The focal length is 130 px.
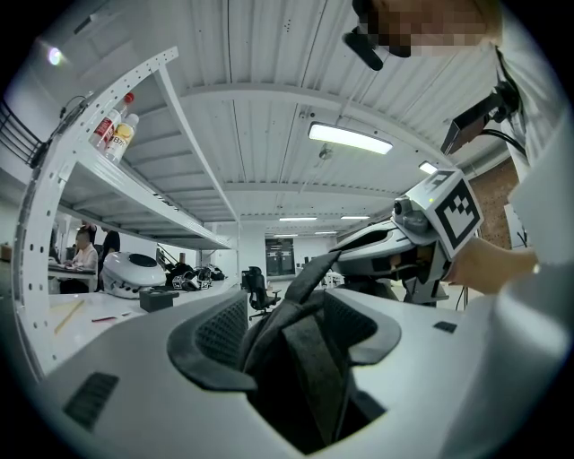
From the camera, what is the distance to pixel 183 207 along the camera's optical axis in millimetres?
1365

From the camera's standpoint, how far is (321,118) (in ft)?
4.82

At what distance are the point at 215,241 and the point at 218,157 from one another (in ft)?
5.72

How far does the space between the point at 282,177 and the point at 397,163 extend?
2.55m

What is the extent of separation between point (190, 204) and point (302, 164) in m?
2.02

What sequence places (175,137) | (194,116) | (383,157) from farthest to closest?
1. (383,157)
2. (194,116)
3. (175,137)

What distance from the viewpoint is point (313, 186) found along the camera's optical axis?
3.19 m

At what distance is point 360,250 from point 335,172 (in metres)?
2.99

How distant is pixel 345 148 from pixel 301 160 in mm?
808

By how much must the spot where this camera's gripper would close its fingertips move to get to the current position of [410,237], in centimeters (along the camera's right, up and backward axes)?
(13.0, 4.2, -0.8)

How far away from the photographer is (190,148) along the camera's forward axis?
594mm

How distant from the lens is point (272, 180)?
2935mm

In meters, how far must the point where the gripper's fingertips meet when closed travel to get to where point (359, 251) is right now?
0.09

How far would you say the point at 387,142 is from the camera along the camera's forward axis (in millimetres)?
1389

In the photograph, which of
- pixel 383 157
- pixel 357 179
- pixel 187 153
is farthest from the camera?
pixel 357 179

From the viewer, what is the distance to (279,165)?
2433 millimetres

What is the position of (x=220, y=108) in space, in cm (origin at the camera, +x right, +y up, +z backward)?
(-76.6, 140.9, -119.3)

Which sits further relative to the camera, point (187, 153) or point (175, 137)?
point (187, 153)

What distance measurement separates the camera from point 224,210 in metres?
1.56

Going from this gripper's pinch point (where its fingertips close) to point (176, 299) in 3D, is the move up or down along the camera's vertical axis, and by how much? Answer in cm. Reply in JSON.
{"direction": "down", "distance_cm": 34.6}

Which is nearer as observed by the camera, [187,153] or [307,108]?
[187,153]

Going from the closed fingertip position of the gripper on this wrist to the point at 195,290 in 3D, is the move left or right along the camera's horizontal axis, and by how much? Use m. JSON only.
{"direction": "left", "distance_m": 0.670}

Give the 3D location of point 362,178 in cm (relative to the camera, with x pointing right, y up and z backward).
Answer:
(186.8, 116.3, -289.2)

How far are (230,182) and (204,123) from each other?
1540mm

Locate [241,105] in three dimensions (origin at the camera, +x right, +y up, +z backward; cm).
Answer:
(-50.9, 143.1, -122.4)

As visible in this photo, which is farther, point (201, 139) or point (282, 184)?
point (282, 184)

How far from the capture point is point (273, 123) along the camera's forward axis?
1.54 m
